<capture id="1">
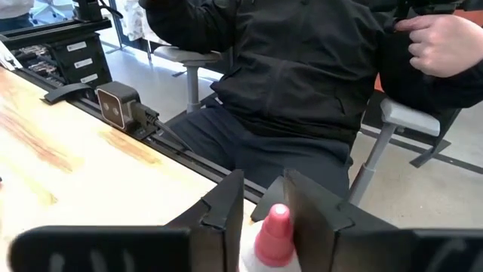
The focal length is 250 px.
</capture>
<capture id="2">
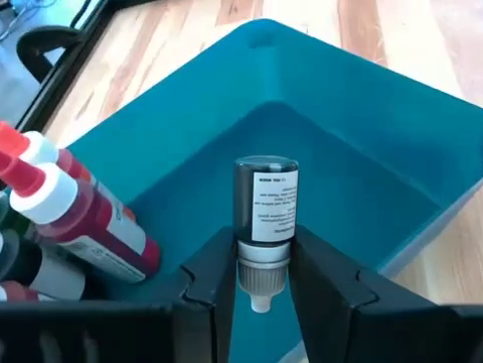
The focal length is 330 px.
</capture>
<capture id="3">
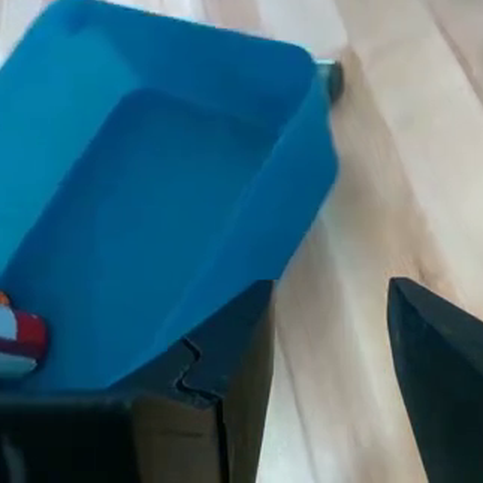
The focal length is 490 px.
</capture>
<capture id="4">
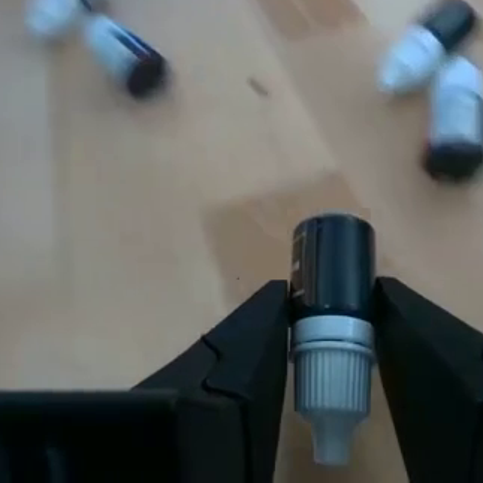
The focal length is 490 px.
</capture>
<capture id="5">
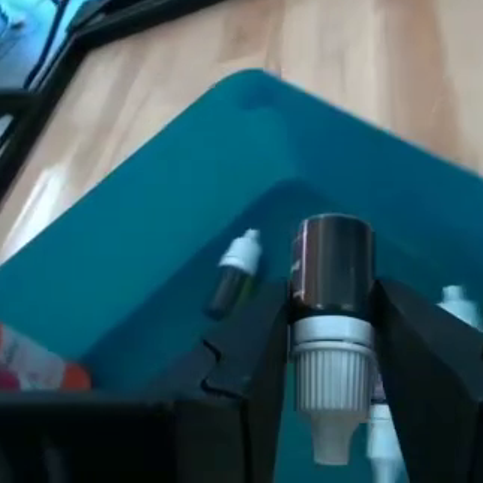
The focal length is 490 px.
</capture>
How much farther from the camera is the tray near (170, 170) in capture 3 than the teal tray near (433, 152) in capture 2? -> 0.102 m
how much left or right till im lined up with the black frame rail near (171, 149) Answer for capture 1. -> 0.094 m left
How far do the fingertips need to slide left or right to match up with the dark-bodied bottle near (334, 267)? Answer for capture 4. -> 0.001 m left
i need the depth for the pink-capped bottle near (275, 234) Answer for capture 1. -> approximately 0.085 m
